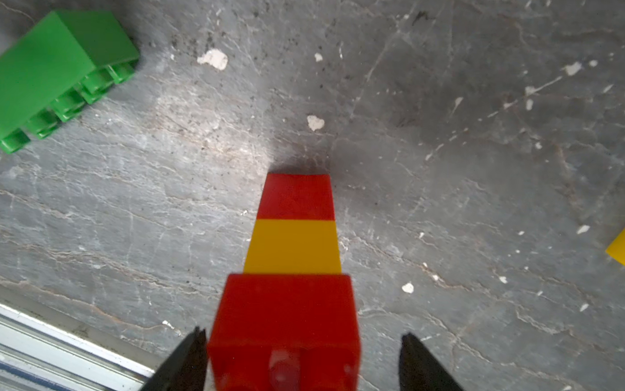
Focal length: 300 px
what is distance of the spot at (372, 331) to the camera
Measure in centimetres. Reply in plain English. Answer: The photo places the spot at (372, 331) at a depth of 20.7 centimeters.
Give me the depth of the spot at (425, 164). Measure in centimetres. Reply in plain English. Answer: From the viewpoint of this photo, the spot at (425, 164) is 15.0 centimeters away.
Can you tell if the spot at (436, 146) is more than 30 centimeters away from the camera? Answer: no
Along the viewing direction, how far away is the spot at (457, 176) (centimetres)? Reply in plain English. Answer: From the lens, the spot at (457, 176) is about 15.3 centimeters away.
How far is the spot at (372, 331) to the spot at (207, 214) (centimetres)? Reply in plain English. Answer: Going straight from the spot at (372, 331) to the spot at (207, 214) covers 12.9 centimeters.
